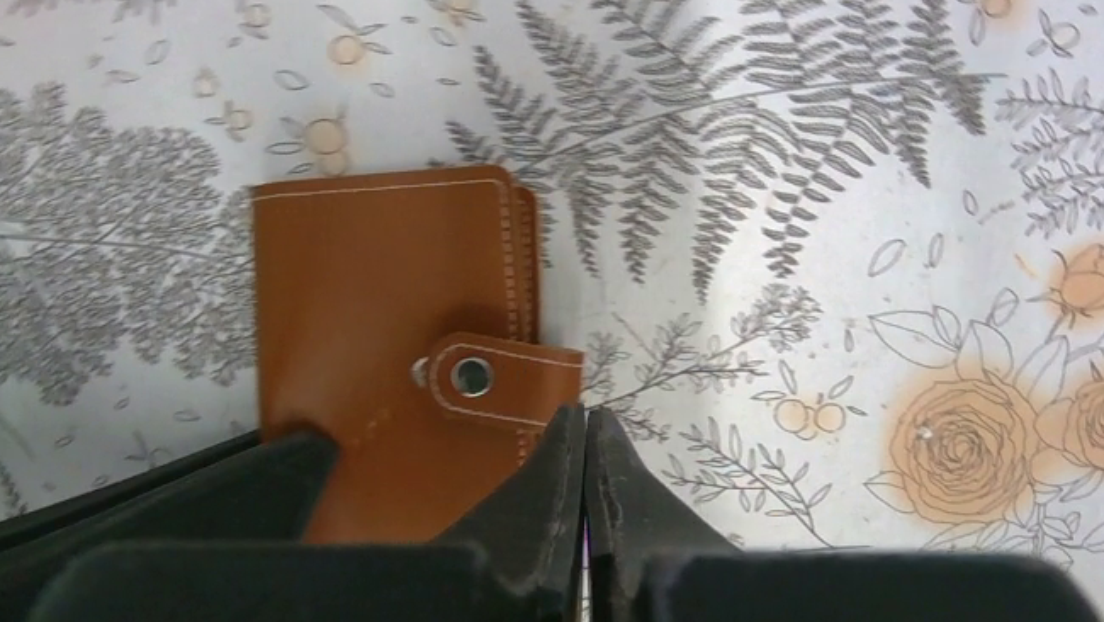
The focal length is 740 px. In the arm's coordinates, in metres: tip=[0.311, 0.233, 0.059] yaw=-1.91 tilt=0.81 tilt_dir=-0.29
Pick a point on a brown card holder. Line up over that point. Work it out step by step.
Brown card holder: pixel (396, 254)
Where the gripper would land: (601, 386)
Error right in the image ≈ -0.051 m
Error up in the image ≈ 0.036 m
Image right, in the arm's axes = (cos(yaw), sin(yaw)) = (cos(-1.91), sin(-1.91)) = (-0.333, -0.943)
Image up, in the arm's axes = (-sin(yaw), cos(yaw)) = (0.943, -0.333)
Move = error right × image right + error up × image up = -0.051 × (-0.333, -0.943) + 0.036 × (0.943, -0.333) = (0.051, 0.036) m
Goal = tip + move = (0.311, 0.233) + (0.051, 0.036) = (0.362, 0.269) m
Distance to move = √(0.051² + 0.036²) = 0.062 m
Lined up already (within 0.02 m)? 0.062 ≥ 0.02, so no
